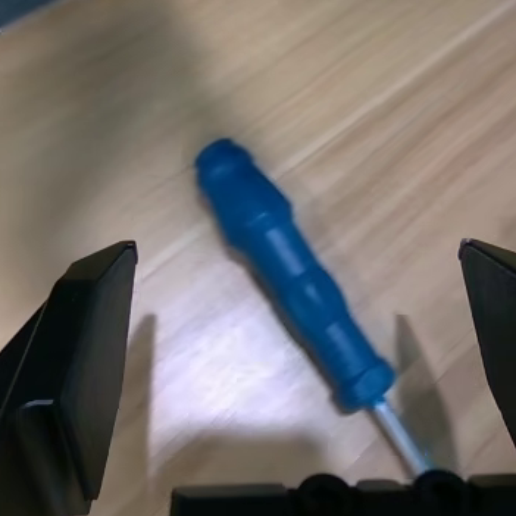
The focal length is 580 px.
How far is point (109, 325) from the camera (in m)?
0.10
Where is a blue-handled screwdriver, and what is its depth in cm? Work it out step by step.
Pixel: (252, 210)
Edges: (289, 325), (339, 294)
Size in pixels = √((339 − 289)² + (325 − 294)²) = 59 px
Physical size ≈ 1.8 cm
Distance = focal length × physical size ÷ size in pixels = 580 × 1.8 ÷ 59 = 17.7 cm
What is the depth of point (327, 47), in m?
0.22
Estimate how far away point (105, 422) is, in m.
0.10
